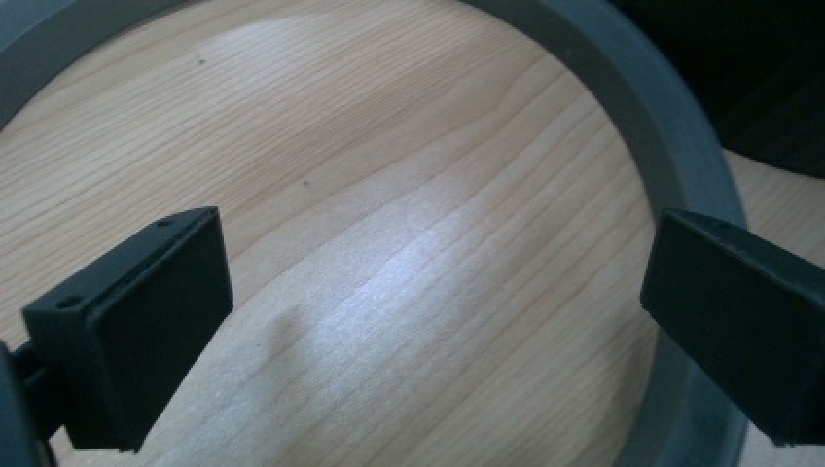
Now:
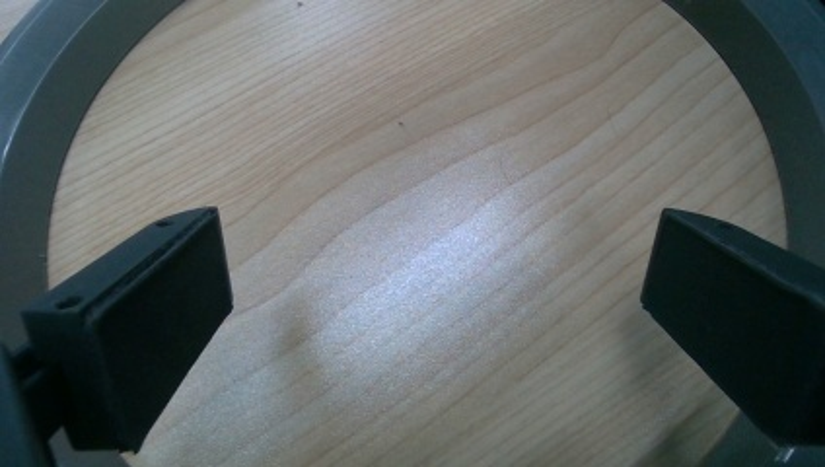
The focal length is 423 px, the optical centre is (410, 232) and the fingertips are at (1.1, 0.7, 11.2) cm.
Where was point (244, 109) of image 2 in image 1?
[142, 174]
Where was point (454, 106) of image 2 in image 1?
[358, 162]
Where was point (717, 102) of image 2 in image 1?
[598, 147]
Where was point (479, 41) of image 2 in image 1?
[381, 96]
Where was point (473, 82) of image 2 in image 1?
[377, 137]
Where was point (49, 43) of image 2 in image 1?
out of view
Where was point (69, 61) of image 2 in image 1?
out of view
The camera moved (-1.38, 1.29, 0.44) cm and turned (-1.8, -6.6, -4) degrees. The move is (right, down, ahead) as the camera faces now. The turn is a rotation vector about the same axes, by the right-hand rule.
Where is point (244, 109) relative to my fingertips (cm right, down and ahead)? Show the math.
Same point in image 1: (142, 174)
Lens distortion: small
Without the rotation = (142, 174) rotated by (1.8, 6.6, 4) degrees = (209, 149)
Disparity in y = 149 - 109 = 40 px
Pixels from centre = 149 - 232 = -83 px
Depth = (focal length * move down - pixels from centre * move ahead) / disparity = (423 * 1.29 - (-83) * 0.44) / 40 = (545.67 - (-36.52)) / 40 = 582.19 / 40 = 14.6 cm
Right of the camera = (x - centre x) * depth / focal length = (244 - 410) * 14.6 / 423 = -5.7 cm
Down from the camera = (y - centre y) * depth / focal length = (109 - 232) * 14.6 / 423 = -4.2 cm
Offset = (right, down, depth) - fingertips = (-5.7, -4.2, 14.6) - (1.1, 0.7, 11.2) = (-6.8, -4.9, 3.4) cm
Would the fingertips close on that exact spot? no
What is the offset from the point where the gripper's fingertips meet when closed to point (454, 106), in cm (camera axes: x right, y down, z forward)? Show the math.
Same point in image 1: (358, 162)
Lens distortion: small
Without the rotation = (358, 162) rotated by (1.8, 6.6, 4) degrees = (412, 147)
Disparity in x = 412 - 454 = -42 px
Pixels from centre = 412 - 410 = 2 px
Depth = (focal length * move right - pixels from centre * move ahead) / disparity = (423 * (-1.38) - 2 * 0.44) / (-42) = (-583.74 - 0.88) / (-42) = -584.62 / (-42) = 13.9 cm
Right of the camera = (x - centre x) * depth / focal length = (454 - 410) * 13.9 / 423 = 1.4 cm
Down from the camera = (y - centre y) * depth / focal length = (106 - 232) * 13.9 / 423 = -4.1 cm
Offset = (right, down, depth) - fingertips = (1.4, -4.1, 13.9) - (1.1, 0.7, 11.2) = (0.3, -4.8, 2.7) cm
Would the fingertips close on that exact spot? no
